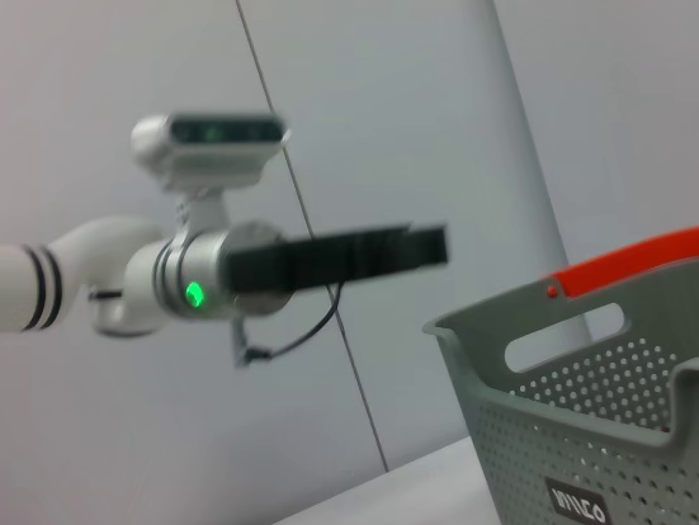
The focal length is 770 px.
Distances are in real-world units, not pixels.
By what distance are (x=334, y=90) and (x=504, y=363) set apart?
0.401 metres

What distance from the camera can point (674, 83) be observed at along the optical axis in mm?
683

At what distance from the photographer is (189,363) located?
81.4 centimetres

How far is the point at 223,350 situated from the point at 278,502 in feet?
0.585

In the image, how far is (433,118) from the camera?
2.937 ft

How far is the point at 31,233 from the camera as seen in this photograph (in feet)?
2.515

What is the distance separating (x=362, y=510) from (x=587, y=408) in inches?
10.72

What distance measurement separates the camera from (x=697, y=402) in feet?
0.980

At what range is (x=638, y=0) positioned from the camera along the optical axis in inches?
27.32

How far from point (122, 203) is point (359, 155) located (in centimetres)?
26.3

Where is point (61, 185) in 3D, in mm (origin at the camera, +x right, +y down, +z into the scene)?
(-286, -76, 774)

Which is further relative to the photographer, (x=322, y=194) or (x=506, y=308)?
(x=322, y=194)

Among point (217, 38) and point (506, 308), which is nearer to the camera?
point (506, 308)

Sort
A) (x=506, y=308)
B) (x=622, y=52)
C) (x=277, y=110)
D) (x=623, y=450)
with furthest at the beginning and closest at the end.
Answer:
(x=277, y=110) → (x=622, y=52) → (x=506, y=308) → (x=623, y=450)

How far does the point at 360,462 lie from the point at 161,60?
1.603 feet

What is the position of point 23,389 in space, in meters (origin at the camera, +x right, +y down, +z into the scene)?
(-0.319, 0.125, 0.764)

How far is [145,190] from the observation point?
0.798m

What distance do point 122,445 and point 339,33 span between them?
19.58 inches

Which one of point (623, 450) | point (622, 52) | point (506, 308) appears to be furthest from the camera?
point (622, 52)

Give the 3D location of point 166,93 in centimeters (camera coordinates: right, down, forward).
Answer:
(-18.8, -17.5, 80.2)

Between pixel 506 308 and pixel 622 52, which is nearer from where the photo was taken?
pixel 506 308

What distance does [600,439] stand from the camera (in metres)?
0.366

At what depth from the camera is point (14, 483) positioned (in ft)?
2.493
